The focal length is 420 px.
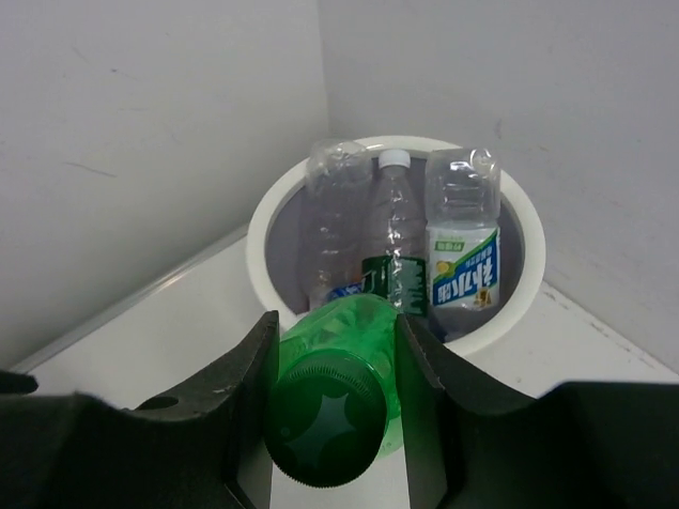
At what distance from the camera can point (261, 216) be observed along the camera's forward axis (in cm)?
38.5

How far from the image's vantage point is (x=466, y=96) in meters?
0.574

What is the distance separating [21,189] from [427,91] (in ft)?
1.881

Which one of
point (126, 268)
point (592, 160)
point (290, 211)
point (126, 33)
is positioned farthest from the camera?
point (126, 268)

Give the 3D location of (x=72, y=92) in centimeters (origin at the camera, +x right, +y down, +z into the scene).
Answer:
(-33.7, -20.4, 53.0)

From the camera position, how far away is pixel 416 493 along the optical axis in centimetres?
11.0

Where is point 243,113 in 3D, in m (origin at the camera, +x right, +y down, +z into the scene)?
(-0.165, -0.241, 0.722)

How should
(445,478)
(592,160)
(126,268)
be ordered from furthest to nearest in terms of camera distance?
1. (126,268)
2. (592,160)
3. (445,478)

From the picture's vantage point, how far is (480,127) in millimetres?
585

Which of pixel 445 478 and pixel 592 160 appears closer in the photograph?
pixel 445 478

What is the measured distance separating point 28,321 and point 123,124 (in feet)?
1.131

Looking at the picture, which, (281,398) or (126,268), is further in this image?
(126,268)

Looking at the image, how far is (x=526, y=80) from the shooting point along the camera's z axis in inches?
19.48

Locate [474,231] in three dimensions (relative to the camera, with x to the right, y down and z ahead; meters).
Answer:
(0.117, -0.020, 0.363)

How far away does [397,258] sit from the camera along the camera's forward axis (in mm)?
387

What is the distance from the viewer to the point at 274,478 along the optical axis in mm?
496

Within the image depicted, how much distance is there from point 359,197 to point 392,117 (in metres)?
0.344

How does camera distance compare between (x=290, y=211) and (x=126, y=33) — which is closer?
(x=290, y=211)

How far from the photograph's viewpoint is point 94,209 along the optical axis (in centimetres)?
63.3

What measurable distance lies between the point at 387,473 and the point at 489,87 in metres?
0.497

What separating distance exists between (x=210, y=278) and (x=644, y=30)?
0.627 m

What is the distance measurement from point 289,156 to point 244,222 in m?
0.164

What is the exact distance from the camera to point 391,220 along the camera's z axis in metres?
0.404
